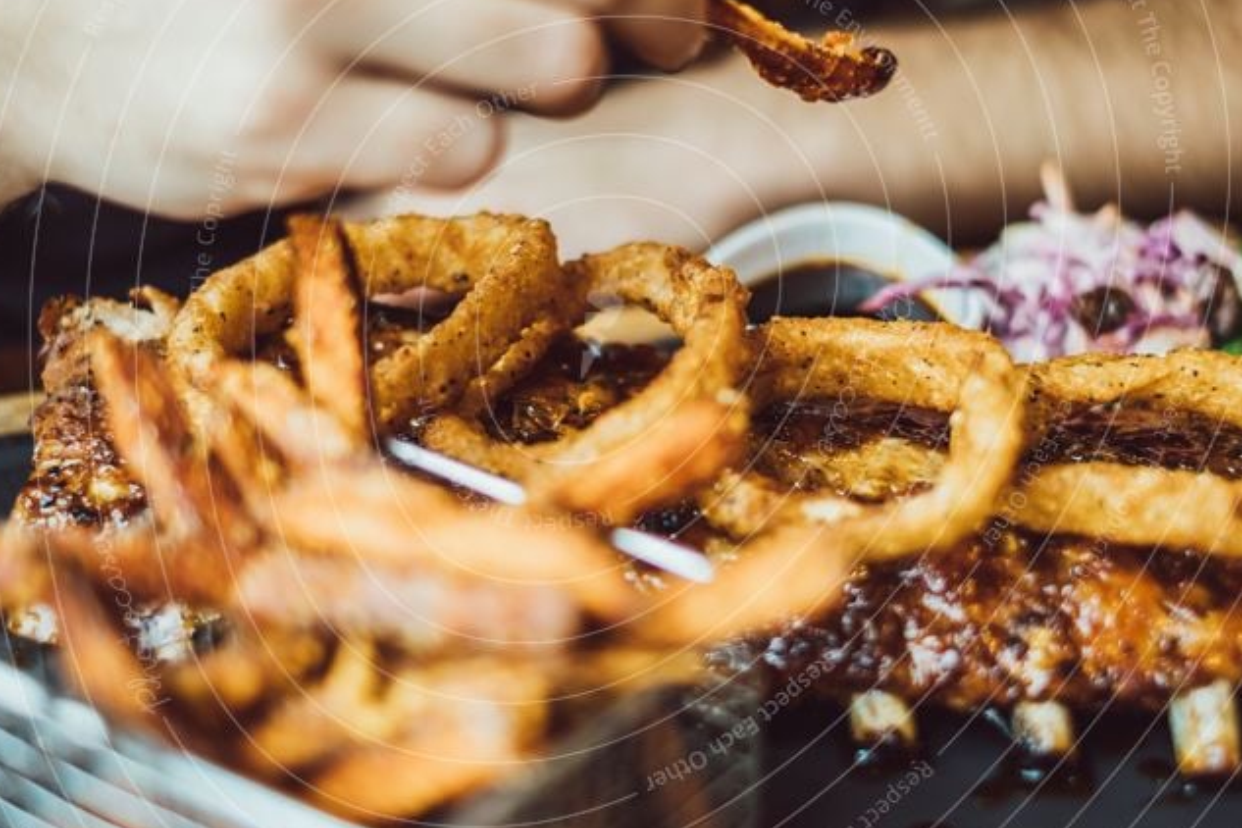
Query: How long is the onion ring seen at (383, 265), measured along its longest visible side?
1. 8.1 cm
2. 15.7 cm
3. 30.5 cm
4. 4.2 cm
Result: 1
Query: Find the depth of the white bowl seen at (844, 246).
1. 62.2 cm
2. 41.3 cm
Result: 2
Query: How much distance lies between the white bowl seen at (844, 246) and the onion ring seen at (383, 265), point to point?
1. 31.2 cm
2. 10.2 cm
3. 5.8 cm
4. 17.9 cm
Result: 2
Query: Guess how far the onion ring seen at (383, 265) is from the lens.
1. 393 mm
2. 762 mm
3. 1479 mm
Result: 1
